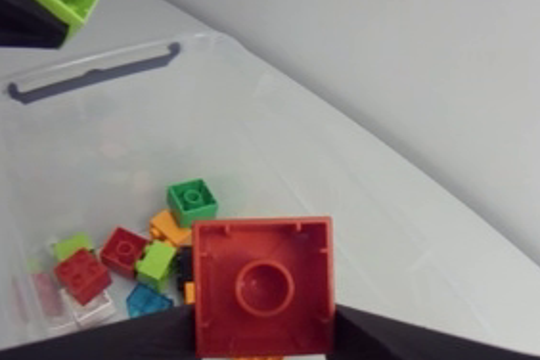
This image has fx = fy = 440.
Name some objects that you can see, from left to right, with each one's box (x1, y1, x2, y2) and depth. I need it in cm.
1. blue toy brick: [126, 283, 172, 318], 31.8 cm
2. orange toy brick: [149, 209, 191, 247], 34.9 cm
3. green toy brick: [167, 178, 218, 228], 34.3 cm
4. black toy brick: [174, 245, 193, 293], 33.3 cm

